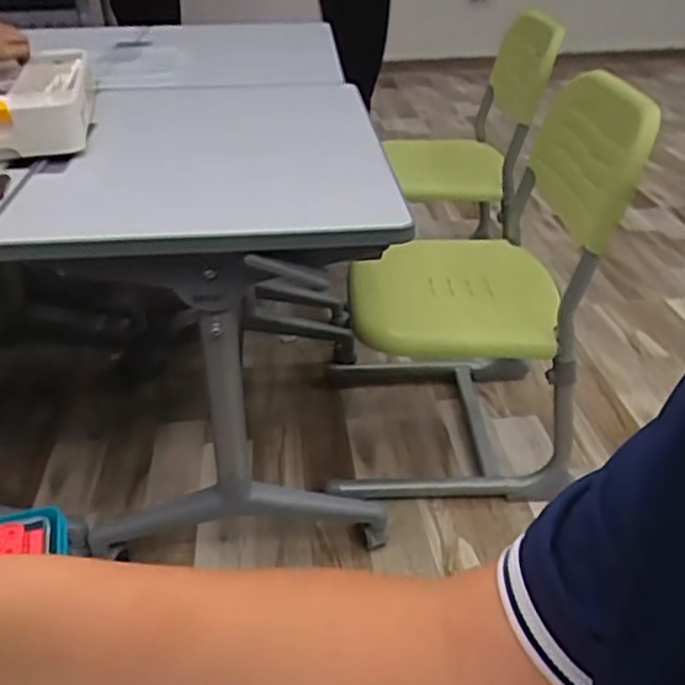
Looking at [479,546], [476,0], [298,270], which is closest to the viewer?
[298,270]

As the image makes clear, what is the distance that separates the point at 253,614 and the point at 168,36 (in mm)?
1247

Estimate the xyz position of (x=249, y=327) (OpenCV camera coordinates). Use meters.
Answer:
(-0.193, -0.032, 1.481)

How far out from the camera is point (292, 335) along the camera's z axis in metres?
1.549

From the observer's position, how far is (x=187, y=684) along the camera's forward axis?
11.02 inches

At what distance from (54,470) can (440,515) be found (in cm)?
72.1

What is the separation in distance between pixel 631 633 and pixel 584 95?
0.951 metres

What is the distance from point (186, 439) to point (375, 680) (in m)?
1.154

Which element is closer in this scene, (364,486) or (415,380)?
(364,486)

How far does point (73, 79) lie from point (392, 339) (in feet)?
2.036

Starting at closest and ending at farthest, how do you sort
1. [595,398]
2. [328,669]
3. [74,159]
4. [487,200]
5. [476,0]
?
[328,669], [74,159], [595,398], [487,200], [476,0]

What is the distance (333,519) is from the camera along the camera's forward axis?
3.774 ft

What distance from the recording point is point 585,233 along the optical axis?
0.918 metres

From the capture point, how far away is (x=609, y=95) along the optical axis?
105.2cm

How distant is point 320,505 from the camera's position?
3.610ft

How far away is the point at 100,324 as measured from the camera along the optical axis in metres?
1.676

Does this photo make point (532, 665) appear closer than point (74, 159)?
Yes

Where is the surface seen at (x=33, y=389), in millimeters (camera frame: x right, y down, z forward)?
(-692, 106, 1604)

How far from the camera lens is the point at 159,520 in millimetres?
1077

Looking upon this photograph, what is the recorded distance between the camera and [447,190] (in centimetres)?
150.4

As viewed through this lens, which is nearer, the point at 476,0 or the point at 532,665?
the point at 532,665

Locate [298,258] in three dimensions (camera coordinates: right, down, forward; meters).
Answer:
(-0.049, -0.095, 0.801)

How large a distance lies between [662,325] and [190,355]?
3.284 ft
